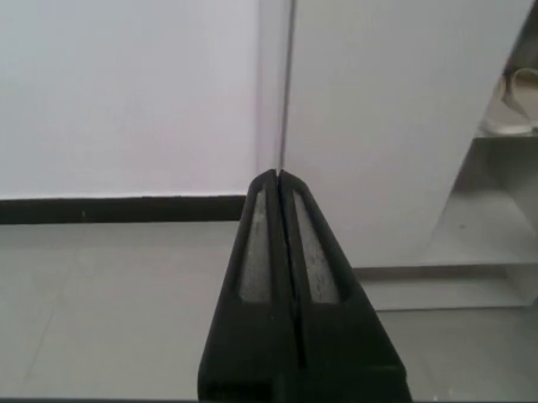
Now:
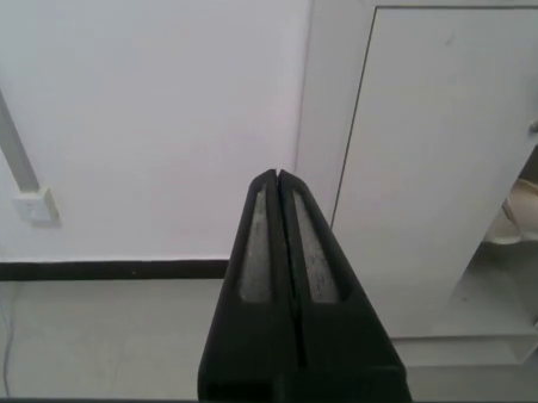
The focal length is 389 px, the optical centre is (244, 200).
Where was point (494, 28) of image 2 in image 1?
out of view
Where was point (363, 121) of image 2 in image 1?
out of view
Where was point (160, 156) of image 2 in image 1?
[95, 55]
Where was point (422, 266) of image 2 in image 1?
[404, 151]
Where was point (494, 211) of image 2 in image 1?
[490, 60]
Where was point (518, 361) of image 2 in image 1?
[525, 303]
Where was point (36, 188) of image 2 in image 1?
out of view
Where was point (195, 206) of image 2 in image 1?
[142, 125]
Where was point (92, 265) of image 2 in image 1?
[30, 203]
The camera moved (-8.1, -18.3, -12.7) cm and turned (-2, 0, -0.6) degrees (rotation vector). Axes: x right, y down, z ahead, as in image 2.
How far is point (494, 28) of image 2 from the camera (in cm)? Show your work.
In image 1: out of view, so can't triangulate
Estimated depth ≈ 38.0 cm
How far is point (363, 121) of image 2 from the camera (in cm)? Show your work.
In image 1: out of view, so can't triangulate
Estimated depth ≈ 43.1 cm
